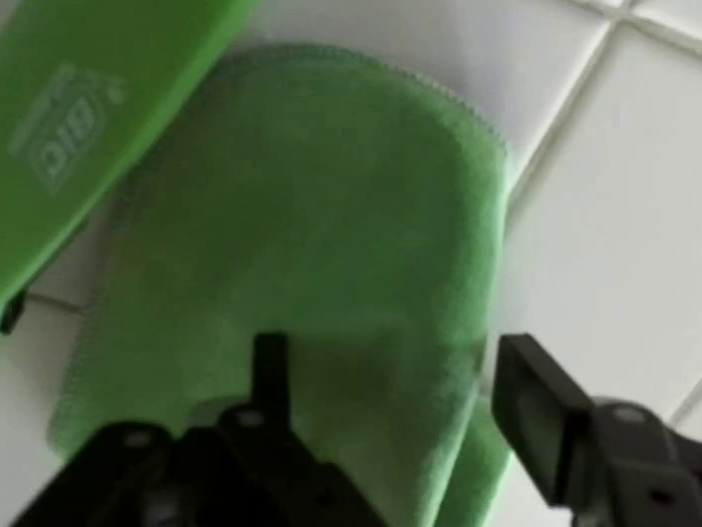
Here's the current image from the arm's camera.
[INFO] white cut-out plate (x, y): white cut-out plate not visible
[INFO] the spot at 447,73 depth value: 166 millimeters
[INFO] green lighter pixel: 73,136
